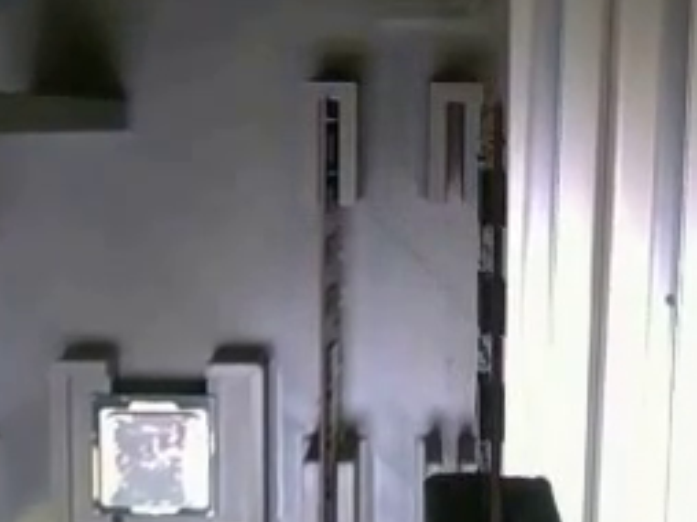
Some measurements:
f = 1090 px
(1) Measure the width of the square silver processor chip at 152,443 from the image. I need it in mm.
Solution: 35
(2) Range to the square silver processor chip at 152,443? I need it in mm.
Solution: 327
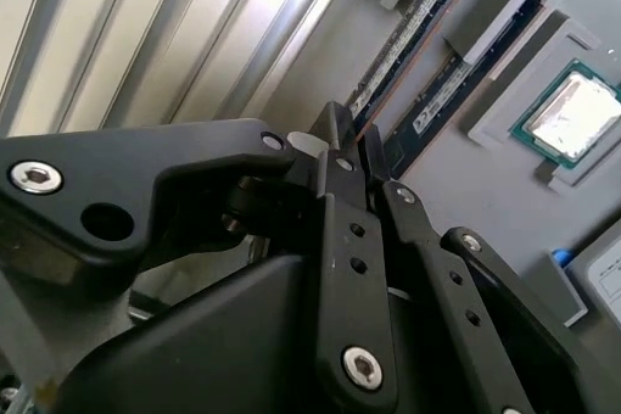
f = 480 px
(3) Measure the width of the square processor chip at 578,107 from the image. I need it in mm.
Solution: 36
(4) Range to the square processor chip at 578,107? I need it in mm.
Solution: 191
